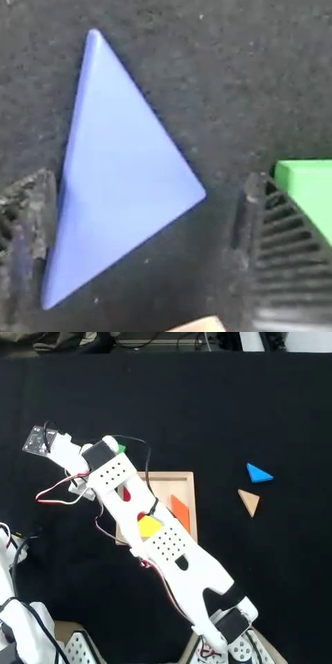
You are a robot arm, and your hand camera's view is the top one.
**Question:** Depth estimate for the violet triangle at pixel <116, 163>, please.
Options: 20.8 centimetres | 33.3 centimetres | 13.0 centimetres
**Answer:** 13.0 centimetres

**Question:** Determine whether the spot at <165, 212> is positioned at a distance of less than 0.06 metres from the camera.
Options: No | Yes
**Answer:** No

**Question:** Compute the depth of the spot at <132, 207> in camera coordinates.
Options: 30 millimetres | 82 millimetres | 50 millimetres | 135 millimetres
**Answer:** 135 millimetres

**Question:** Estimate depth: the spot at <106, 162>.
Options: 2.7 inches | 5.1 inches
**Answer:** 5.1 inches

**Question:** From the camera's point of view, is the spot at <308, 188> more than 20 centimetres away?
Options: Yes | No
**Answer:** No

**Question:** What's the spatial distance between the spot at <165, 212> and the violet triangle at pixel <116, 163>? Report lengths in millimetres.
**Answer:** 19 millimetres

